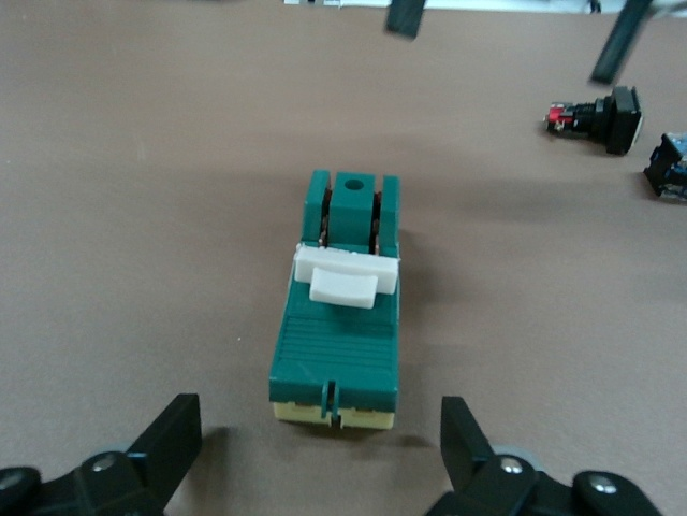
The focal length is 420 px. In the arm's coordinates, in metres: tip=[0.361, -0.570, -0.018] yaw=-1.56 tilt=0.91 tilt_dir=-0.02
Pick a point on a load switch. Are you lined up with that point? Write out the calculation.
Load switch: pixel (338, 324)
Where the gripper would land, going straight down: (320, 420)
Error right in the picture: about 0.006 m
Error up in the picture: about 0.020 m
Picture right, in the arm's axes = (cos(yaw), sin(yaw)) = (cos(-1.56), sin(-1.56)) = (0.011, -1.000)
Picture up, in the arm's axes = (-sin(yaw), cos(yaw)) = (1.000, 0.011)
Move = error right * picture right + error up * picture up = 0.006 * (0.011, -1.000) + 0.020 * (1.000, 0.011) = (0.020, -0.006) m
Target = tip + move = (0.361, -0.570) + (0.020, -0.006) = (0.381, -0.576) m
Distance to move = sqrt(0.020^2 + (-0.006)^2) = 0.021 m
Lined up (within 0.02 m)? 0.021 >= 0.02, so no
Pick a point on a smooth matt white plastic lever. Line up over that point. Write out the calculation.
Smooth matt white plastic lever: pixel (346, 274)
Where the gripper would land, going straight down: (320, 420)
Error right in the picture: about 0.009 m
Error up in the picture: about 0.033 m
Picture right, in the arm's axes = (cos(yaw), sin(yaw)) = (cos(-1.56), sin(-1.56)) = (0.011, -1.000)
Picture up, in the arm's axes = (-sin(yaw), cos(yaw)) = (1.000, 0.011)
Move = error right * picture right + error up * picture up = 0.009 * (0.011, -1.000) + 0.033 * (1.000, 0.011) = (0.033, -0.009) m
Target = tip + move = (0.361, -0.570) + (0.033, -0.009) = (0.394, -0.579) m
Distance to move = sqrt(0.033^2 + (-0.009)^2) = 0.034 m
Lined up already (within 0.02 m)? 0.034 >= 0.02, so no
